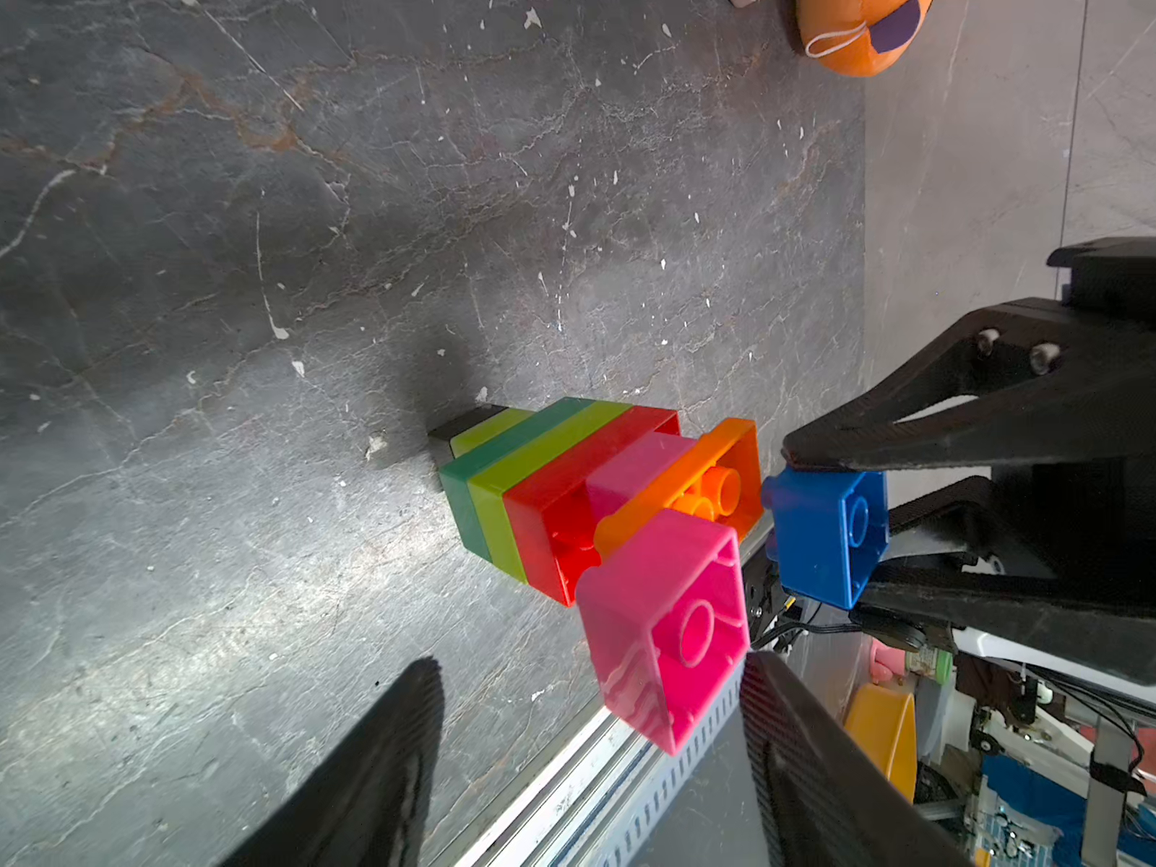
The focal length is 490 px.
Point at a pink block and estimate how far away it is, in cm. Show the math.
Location: (660, 600)
Edges: (604, 701), (729, 527)
Size in pixels = √((729 - 604)² + (701 - 527)²) = 214 px
Real size ≈ 4.1 cm
Depth = focal length × real size / size in pixels = 490 × 4.1 / 214 = 9.4 cm
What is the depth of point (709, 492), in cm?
12.6
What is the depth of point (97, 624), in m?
0.142
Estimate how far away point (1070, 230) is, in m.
0.527
